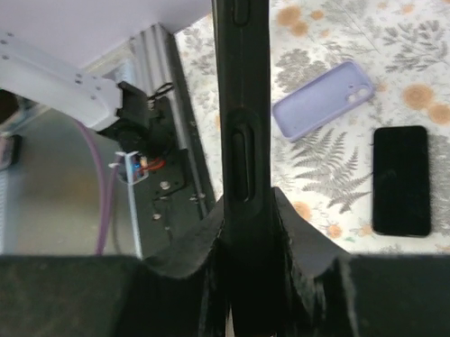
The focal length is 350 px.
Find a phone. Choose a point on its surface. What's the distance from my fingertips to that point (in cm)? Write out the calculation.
Where the fingertips would meet: pixel (251, 195), depth ≈ 14.9 cm
Phone: pixel (401, 190), depth ≈ 45.1 cm
Ahead = object depth − fingertip depth = 45.1 − 14.9 = 30.2 cm
Right of the fingertips ≈ 18.8 cm
Down from the fingertips ≈ 3.3 cm
Total distance = √(ahead² + right² + down²) = √(30.2² + 18.8² + 3.3²) = 35.7 cm
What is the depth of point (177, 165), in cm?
61.1
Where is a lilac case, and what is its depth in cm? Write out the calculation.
Location: (344, 87)
Edge pixels: (278, 124), (365, 75)
Size in the image = √((365 − 278)² + (124 − 75)²) = 100 px
Real size ≈ 15.2 cm
Depth = focal length × real size ÷ size in the image = 350 × 15.2 ÷ 100 = 53.2 cm
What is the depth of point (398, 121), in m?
0.49
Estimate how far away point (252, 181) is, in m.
0.08
